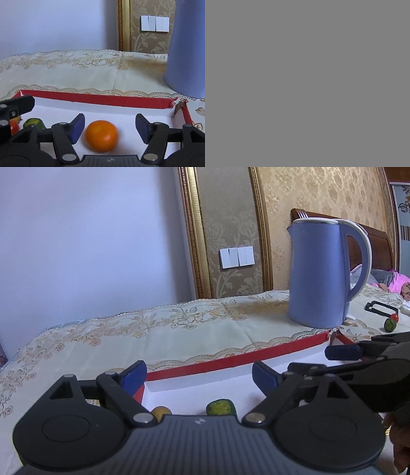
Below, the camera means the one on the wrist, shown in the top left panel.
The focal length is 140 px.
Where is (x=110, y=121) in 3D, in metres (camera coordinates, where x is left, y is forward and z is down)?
(-0.012, 0.218, 0.061)

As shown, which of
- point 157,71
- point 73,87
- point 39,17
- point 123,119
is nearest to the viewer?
point 123,119

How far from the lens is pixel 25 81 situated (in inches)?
14.76

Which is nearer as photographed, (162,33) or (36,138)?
(36,138)

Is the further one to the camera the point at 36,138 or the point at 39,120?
the point at 39,120

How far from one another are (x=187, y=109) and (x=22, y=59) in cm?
68.8

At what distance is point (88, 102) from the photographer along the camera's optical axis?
0.774 ft

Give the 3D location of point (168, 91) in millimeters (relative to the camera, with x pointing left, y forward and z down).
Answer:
(-147, 285, 19)

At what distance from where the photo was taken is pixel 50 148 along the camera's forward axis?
159mm

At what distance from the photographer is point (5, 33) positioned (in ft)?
2.747

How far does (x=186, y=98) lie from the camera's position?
0.255 m

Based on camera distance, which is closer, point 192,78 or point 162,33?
point 192,78

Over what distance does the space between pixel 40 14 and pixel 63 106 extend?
2.653 feet

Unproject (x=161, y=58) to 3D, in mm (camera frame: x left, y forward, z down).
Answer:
(-213, 466, -92)

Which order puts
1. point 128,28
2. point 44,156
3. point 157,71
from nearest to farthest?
point 44,156
point 157,71
point 128,28

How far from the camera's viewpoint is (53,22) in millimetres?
810

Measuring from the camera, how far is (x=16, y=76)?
16.28 inches

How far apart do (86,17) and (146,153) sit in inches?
34.11

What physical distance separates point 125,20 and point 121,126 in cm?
64.3

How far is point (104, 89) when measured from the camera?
310mm

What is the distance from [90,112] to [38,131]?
162mm

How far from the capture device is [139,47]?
77.4 centimetres

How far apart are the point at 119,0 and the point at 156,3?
21.0 cm
